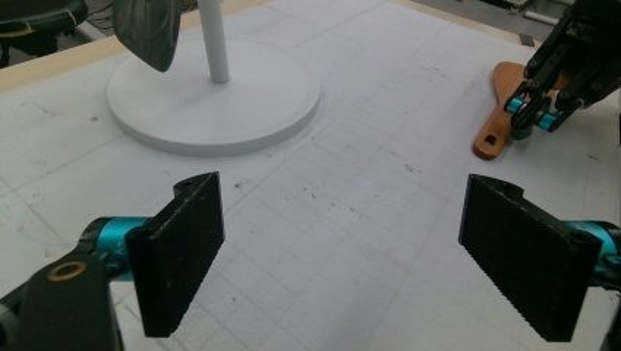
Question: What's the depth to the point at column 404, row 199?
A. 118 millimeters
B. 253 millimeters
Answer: B.

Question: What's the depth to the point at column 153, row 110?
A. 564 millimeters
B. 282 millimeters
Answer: B.

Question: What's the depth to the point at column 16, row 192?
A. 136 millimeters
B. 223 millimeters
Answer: B.

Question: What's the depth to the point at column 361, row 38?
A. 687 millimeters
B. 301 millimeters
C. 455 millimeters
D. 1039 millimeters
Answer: C.

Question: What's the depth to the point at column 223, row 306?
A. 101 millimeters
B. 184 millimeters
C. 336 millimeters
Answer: B.

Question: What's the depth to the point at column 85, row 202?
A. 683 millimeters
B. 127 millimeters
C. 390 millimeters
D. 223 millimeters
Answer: D.

